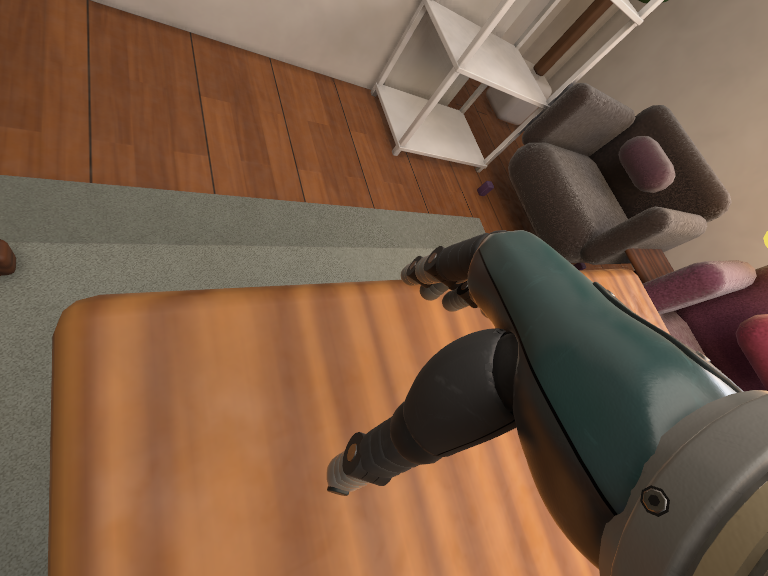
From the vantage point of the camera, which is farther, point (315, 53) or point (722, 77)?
point (722, 77)

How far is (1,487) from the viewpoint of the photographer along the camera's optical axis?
2.252 feet

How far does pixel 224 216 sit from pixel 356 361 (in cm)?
106.4

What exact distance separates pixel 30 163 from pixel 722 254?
3.591m

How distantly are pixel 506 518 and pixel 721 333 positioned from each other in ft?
6.402

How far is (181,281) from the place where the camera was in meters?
1.015

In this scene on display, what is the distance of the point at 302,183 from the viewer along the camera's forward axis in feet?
4.706

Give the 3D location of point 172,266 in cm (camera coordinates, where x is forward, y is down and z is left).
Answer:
(102.0, -6.3, 61.5)

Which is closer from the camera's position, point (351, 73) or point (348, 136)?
point (348, 136)

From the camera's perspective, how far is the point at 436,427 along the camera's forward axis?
105 millimetres

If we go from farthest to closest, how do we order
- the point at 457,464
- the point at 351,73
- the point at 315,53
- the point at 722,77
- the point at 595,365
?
the point at 722,77
the point at 351,73
the point at 315,53
the point at 457,464
the point at 595,365

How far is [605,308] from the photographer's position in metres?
0.087

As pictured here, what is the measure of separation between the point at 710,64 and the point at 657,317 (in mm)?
2936

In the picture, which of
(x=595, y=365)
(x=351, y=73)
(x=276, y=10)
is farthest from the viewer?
(x=351, y=73)

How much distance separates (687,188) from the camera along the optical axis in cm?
174.4

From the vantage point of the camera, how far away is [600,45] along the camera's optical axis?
2.946 meters

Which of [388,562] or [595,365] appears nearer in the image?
[595,365]

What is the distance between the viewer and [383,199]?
64.81 inches

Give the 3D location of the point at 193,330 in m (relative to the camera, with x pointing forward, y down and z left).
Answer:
(0.238, 0.029, 0.129)

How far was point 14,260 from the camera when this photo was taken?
2.728ft

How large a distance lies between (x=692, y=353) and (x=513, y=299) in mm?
41

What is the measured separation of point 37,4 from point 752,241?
12.393 ft

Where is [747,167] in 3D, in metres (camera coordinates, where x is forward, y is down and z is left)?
(2.280, -0.783, -2.363)
